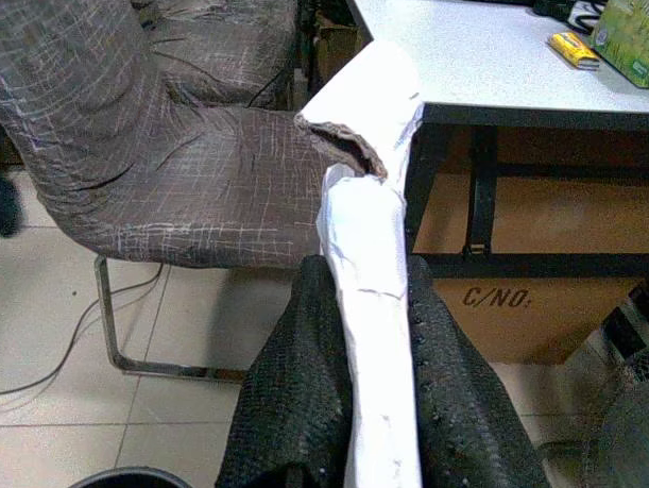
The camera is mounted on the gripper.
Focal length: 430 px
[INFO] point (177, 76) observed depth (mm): 999
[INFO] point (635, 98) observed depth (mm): 363
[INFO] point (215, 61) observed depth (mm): 1057
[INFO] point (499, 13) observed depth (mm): 509
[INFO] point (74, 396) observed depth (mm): 878
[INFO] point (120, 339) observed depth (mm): 967
